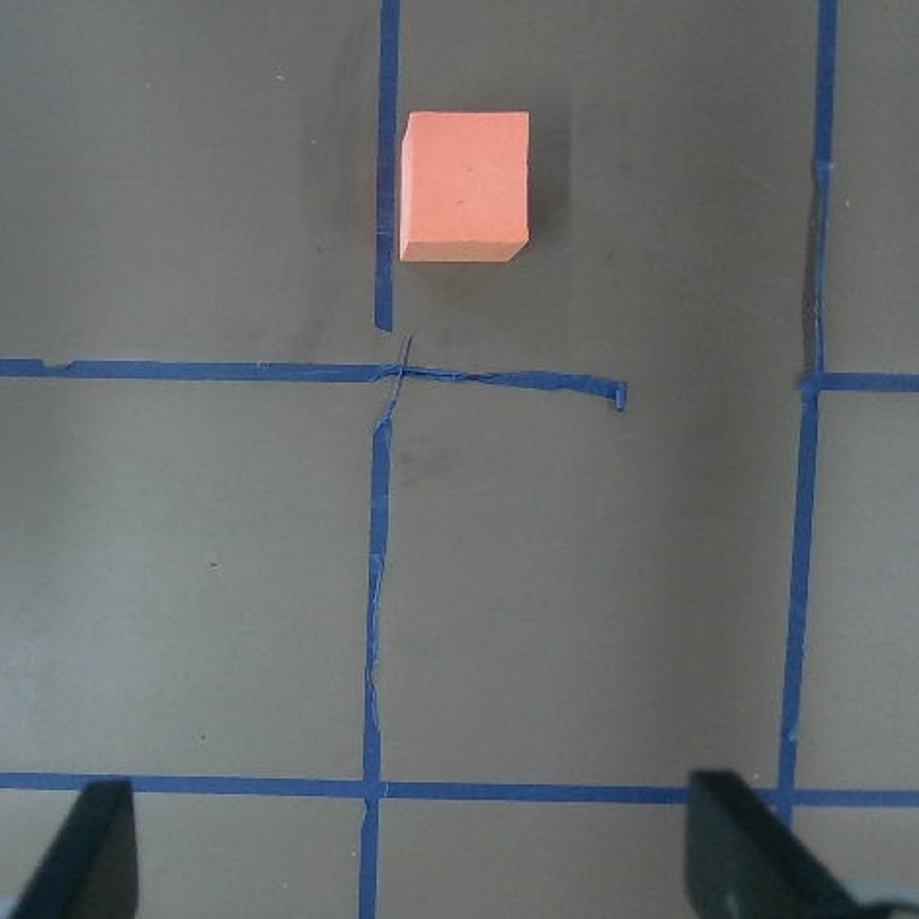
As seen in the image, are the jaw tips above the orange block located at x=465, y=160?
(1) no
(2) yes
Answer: 1
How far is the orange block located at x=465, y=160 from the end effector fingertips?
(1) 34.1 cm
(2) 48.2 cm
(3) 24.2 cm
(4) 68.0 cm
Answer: 1
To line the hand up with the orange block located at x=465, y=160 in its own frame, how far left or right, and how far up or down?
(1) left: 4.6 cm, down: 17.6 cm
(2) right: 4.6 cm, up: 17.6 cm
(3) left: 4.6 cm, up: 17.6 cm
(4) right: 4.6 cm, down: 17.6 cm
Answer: 2
